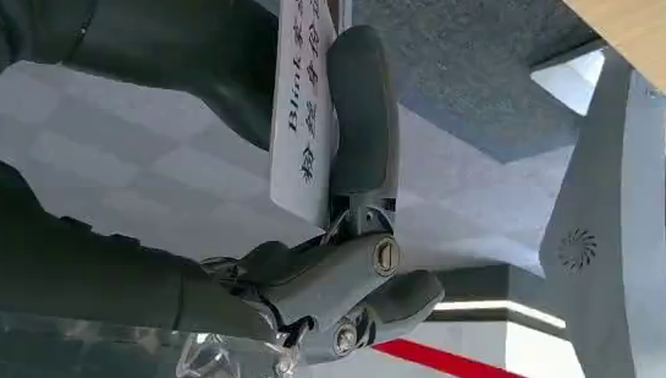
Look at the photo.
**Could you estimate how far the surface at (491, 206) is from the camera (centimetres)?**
Close to 244 centimetres.

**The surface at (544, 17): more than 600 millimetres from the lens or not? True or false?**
true

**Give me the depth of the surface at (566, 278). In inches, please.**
It's 46 inches away.

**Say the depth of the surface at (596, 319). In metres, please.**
Maybe 1.08 metres.

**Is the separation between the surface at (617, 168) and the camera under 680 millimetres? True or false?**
false

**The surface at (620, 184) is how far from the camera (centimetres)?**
113 centimetres.

